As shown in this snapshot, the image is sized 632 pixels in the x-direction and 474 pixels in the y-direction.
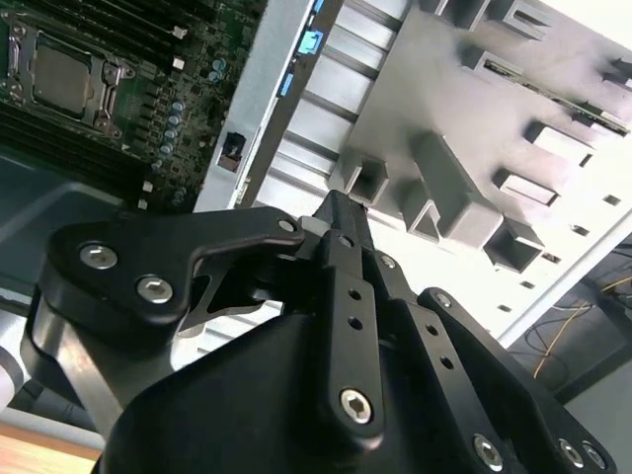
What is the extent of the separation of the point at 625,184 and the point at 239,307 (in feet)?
1.356

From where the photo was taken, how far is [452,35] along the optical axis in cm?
30.2

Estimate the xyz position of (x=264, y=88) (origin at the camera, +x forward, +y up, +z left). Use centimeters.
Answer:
(17.2, 6.4, 2.2)

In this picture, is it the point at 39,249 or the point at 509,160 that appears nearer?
the point at 39,249

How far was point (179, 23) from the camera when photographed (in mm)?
292

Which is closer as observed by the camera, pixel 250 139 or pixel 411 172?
pixel 250 139

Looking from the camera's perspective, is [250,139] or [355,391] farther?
[250,139]

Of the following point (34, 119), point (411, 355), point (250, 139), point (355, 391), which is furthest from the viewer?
point (34, 119)

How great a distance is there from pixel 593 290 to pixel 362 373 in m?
1.656

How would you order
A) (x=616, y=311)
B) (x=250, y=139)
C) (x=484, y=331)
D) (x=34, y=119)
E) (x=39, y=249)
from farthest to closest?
(x=616, y=311) → (x=34, y=119) → (x=39, y=249) → (x=250, y=139) → (x=484, y=331)

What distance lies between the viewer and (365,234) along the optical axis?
0.145 m

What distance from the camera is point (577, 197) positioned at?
1.240 ft

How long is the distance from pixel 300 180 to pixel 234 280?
0.904 feet

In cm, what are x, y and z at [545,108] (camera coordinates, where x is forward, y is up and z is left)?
(32.7, 10.6, -19.5)

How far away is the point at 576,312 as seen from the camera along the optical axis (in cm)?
147.7

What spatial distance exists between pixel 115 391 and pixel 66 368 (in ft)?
0.059

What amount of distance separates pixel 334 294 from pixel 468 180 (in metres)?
0.200

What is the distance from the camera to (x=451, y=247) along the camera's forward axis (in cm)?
41.3

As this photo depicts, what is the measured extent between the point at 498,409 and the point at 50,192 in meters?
0.382

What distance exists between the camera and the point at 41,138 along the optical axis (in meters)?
0.344

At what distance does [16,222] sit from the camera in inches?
11.80

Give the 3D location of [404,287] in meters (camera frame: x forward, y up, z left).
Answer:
(0.121, -0.017, -0.028)

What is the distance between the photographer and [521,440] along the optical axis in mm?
87
